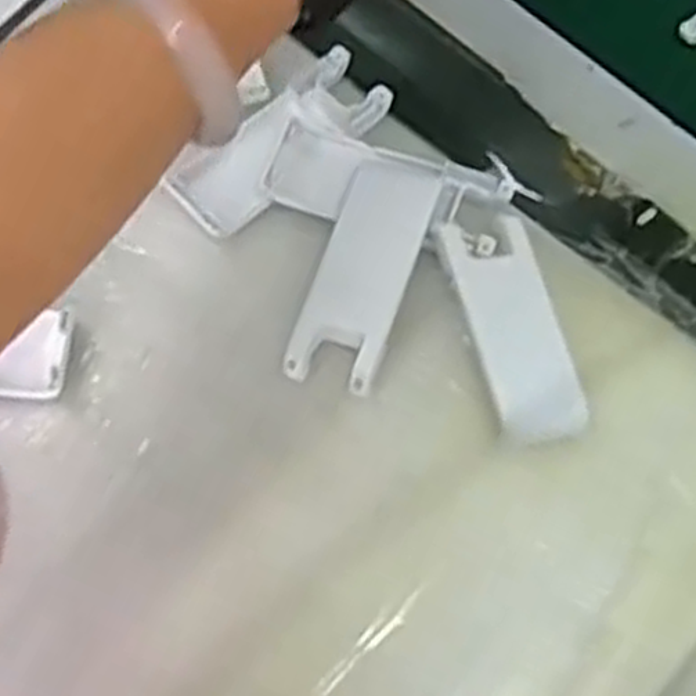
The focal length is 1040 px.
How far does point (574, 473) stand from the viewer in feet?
1.334

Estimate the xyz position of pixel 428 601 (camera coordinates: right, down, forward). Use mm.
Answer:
(32, 98, 395)

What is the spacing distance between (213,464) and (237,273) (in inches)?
3.40

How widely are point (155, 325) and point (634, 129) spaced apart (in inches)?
9.49

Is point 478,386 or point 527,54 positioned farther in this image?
point 527,54

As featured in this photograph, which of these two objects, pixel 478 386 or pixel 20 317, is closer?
pixel 20 317

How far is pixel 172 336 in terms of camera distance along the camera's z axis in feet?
1.486

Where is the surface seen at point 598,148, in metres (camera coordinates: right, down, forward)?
(0.119, -0.093, 0.487)

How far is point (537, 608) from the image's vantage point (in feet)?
1.284

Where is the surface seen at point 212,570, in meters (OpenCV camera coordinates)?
(-0.052, 0.088, 0.407)

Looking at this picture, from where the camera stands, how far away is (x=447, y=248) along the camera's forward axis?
439mm

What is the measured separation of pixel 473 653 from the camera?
0.389m

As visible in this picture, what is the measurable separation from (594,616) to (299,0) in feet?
0.829

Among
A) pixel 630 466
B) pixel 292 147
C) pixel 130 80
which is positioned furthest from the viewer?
pixel 292 147

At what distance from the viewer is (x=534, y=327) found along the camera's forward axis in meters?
0.425

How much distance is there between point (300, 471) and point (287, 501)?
14mm

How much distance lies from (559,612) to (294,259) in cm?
18.9

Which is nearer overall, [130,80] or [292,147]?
[130,80]

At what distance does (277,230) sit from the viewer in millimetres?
467

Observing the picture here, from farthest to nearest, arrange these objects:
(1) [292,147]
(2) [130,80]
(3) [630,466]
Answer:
(1) [292,147] → (3) [630,466] → (2) [130,80]

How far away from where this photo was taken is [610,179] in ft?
1.574

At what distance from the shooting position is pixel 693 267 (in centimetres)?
46.1

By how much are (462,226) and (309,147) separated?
0.080m
